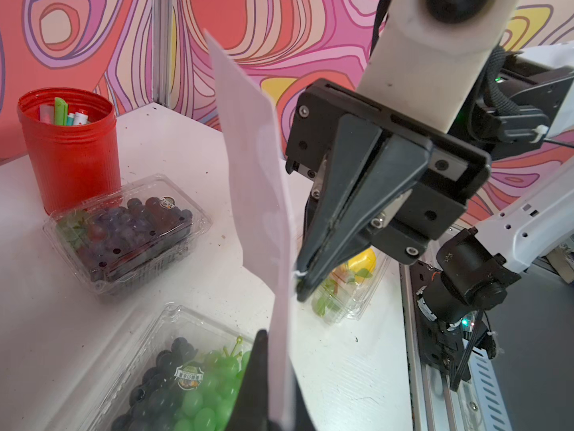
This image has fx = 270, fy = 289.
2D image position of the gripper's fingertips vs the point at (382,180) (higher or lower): lower
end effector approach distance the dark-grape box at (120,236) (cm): 20.9
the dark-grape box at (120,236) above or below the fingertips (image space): above
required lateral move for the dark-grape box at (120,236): left
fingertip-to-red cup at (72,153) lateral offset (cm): left 24.9
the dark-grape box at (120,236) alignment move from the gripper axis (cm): left 18.0 and down 10.3
